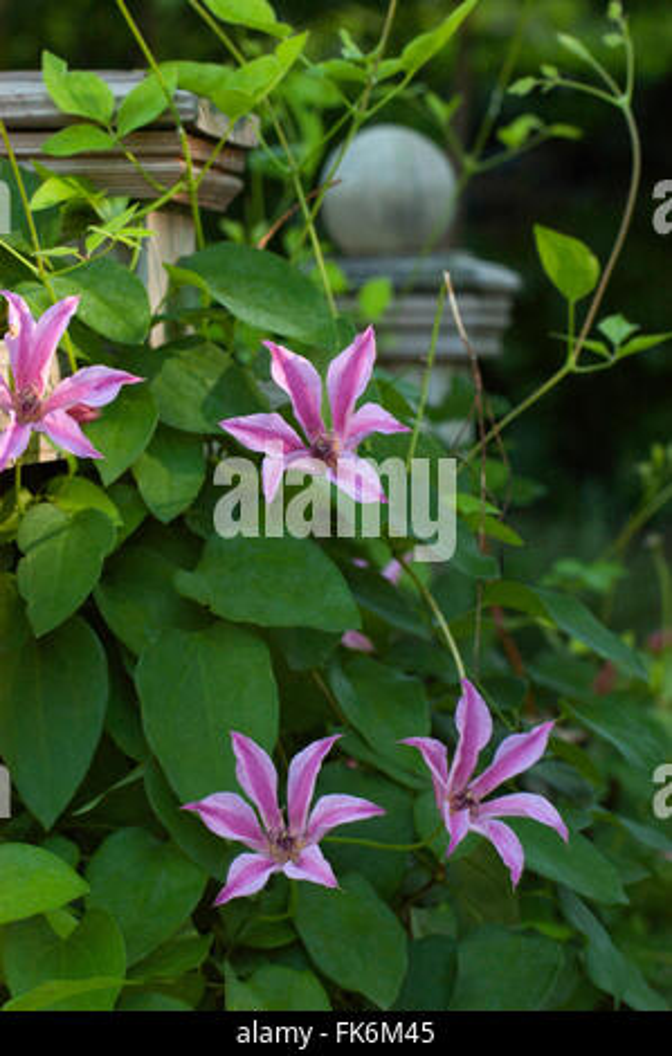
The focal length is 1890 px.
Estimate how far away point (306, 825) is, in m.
0.580
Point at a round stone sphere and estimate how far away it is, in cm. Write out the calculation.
Pixel: (389, 194)
Edges: (340, 248), (434, 144)
Size in the image = √((434 - 340)² + (248 - 144)²) = 140 px
Physical size ≈ 11.6 cm
Distance from the camera = focal length · physical size / size in the image = 1890 · 11.6 / 140 = 156.6 cm
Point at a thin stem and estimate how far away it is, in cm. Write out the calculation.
Pixel: (428, 376)
Edges: (407, 470), (443, 286)
Size in the image = √((443 - 407)² + (470 - 286)²) = 187 px
Physical size ≈ 6.5 cm
Distance from the camera = focal length · physical size / size in the image = 1890 · 6.5 / 187 = 65.7 cm
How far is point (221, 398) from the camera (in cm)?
64.5
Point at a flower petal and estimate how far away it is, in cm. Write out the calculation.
Pixel: (470, 735)
Edges: (457, 792), (475, 688)
Size in the image = √((475 - 457)² + (792 - 688)²) = 106 px
Physical size ≈ 3.2 cm
Distance from the camera = focal length · physical size / size in the image = 1890 · 3.2 / 106 = 57.1 cm
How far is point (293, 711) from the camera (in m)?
0.667
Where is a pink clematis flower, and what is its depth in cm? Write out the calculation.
Pixel: (270, 818)
Edges: (216, 899), (338, 738)
Size in the image = √((338 - 216)² + (899 - 738)²) = 202 px
Physical size ≈ 6.1 cm
Distance from the camera = focal length · physical size / size in the image = 1890 · 6.1 / 202 = 57.1 cm
